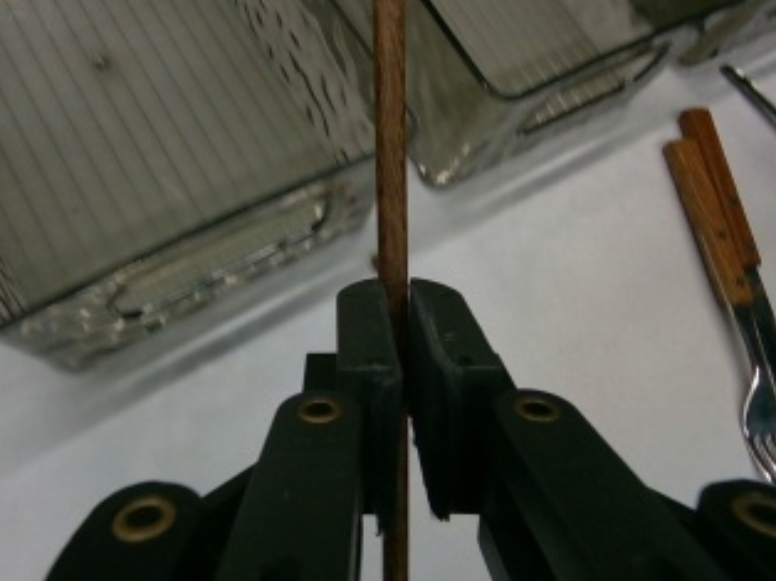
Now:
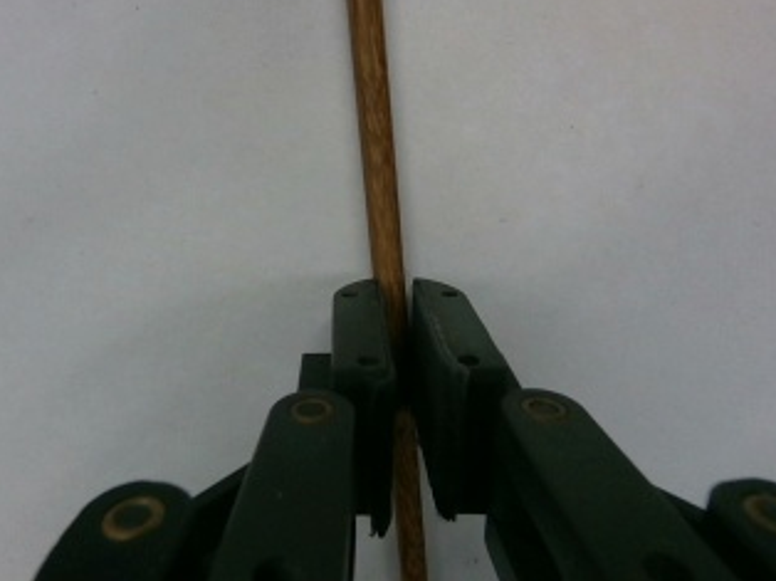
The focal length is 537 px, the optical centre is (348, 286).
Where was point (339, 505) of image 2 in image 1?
on the gripper
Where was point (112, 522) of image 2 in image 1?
on the gripper
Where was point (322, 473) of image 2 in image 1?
on the gripper
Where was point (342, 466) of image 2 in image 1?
on the gripper
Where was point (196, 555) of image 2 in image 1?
on the gripper
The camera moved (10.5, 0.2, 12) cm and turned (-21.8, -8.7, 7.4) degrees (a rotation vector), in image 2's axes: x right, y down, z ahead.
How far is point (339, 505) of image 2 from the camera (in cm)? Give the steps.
Match in image 1: it moves with the camera, so can't triangulate
Depth ~ 5.3 cm
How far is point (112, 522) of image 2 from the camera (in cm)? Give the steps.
Match in image 1: it moves with the camera, so can't triangulate
Depth ~ 5.5 cm
